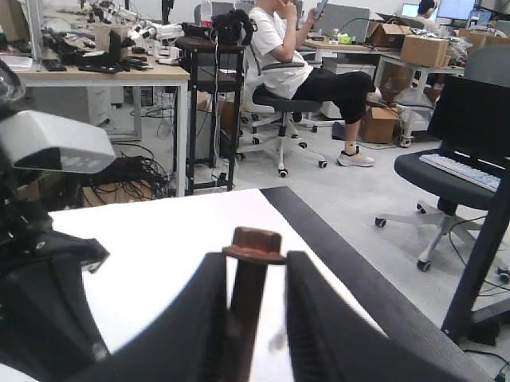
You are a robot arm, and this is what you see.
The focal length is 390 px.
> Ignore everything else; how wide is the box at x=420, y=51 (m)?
Approx. 0.19 m.
